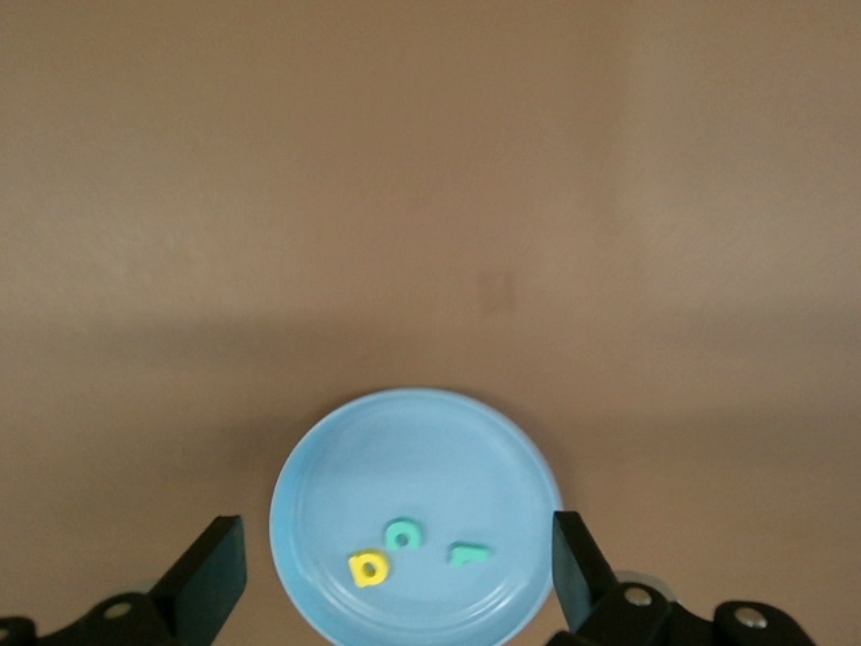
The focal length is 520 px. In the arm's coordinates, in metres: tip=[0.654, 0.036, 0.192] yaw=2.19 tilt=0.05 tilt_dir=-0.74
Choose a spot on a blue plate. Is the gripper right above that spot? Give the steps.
Blue plate: pixel (428, 460)
Going straight down, the gripper lands at: (433, 396)
Gap right in the picture ≈ -0.005 m
Gap up in the picture ≈ -0.050 m
Picture right, in the arm's axes = (cos(yaw), sin(yaw)) = (cos(2.19), sin(2.19)) = (-0.580, 0.814)
Picture up, in the arm's axes = (-sin(yaw), cos(yaw)) = (-0.814, -0.580)
Move = gap right × picture right + gap up × picture up = -0.005 × (-0.580, 0.814) + (-0.050) × (-0.814, -0.580) = (0.044, 0.025) m
Target = tip + move = (0.654, 0.036) + (0.044, 0.025) = (0.698, 0.061) m
Distance to move = √(0.044² + 0.025²) = 0.051 m
Lined up (within 0.02 m)? 0.051 ≥ 0.02, so no
